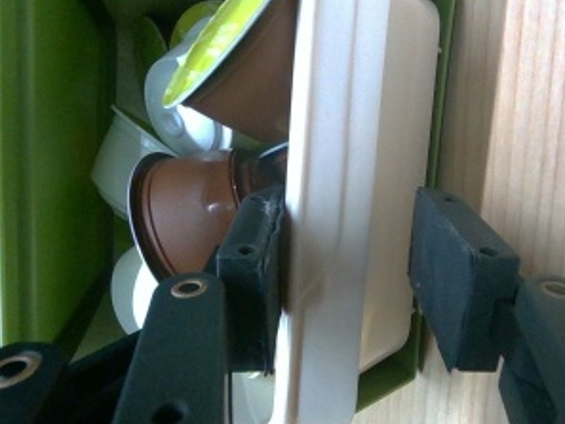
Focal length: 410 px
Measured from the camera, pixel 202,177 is 106mm away.
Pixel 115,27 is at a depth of 171mm.
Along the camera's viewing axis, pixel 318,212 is 83mm out.
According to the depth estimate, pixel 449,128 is 135mm from the camera.
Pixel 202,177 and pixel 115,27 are 104mm apart.
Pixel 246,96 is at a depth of 92mm.
